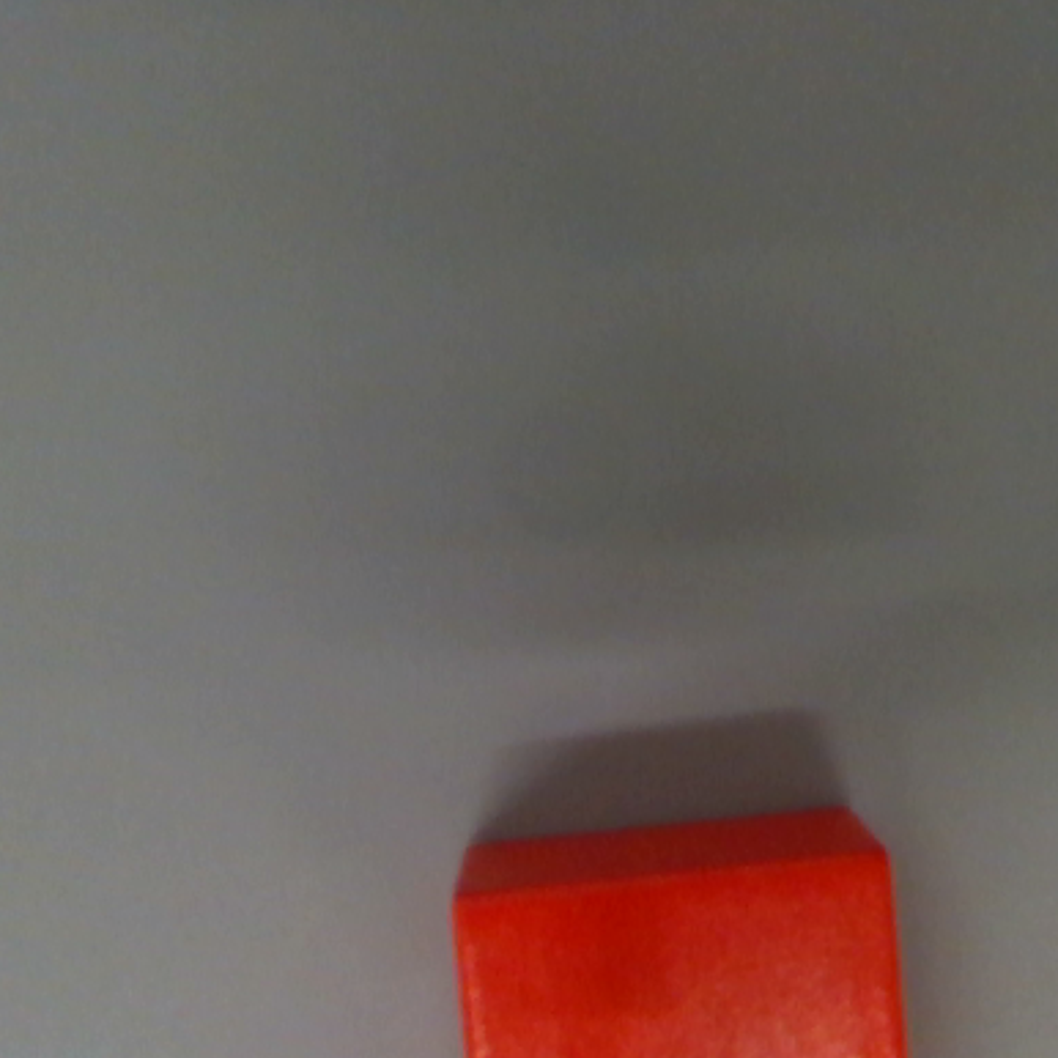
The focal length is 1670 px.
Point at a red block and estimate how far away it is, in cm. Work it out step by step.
Pixel: (708, 966)
Opposite edges: (468, 1052), (902, 1015)
Size in pixels = sqrt((902 - 468)^2 + (1052 - 1015)^2) = 436 px
True size ≈ 4.5 cm
Distance = focal length * true size / size in pixels = 1670 * 4.5 / 436 = 17.2 cm
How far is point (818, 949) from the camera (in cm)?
17.2
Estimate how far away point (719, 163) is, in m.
0.183
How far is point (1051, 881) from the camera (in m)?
0.191
